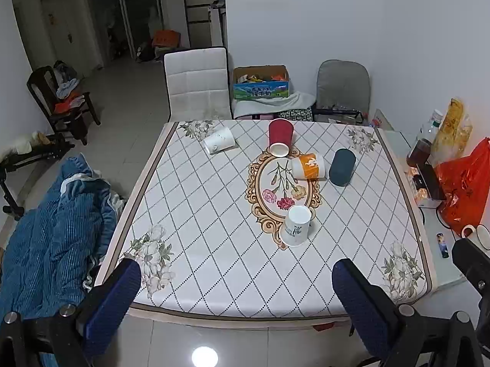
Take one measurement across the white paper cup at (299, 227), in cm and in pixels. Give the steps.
Real span ~ 6.5 cm
Edges: (284, 221), (309, 231)
Span in pixels = sqrt((309 - 284)**2 + (231 - 221)**2) = 27 px
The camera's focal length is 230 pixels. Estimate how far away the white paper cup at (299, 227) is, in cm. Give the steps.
Depth = focal length * real span / span in pixels = 230 * 6.5 / 27 = 55.4 cm
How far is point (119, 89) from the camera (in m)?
3.03
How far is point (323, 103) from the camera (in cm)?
154.9
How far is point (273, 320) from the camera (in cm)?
49.6
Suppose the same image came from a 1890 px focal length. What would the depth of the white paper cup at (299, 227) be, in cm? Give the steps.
Depth = focal length * real span / span in pixels = 1890 * 6.5 / 27 = 455.0 cm
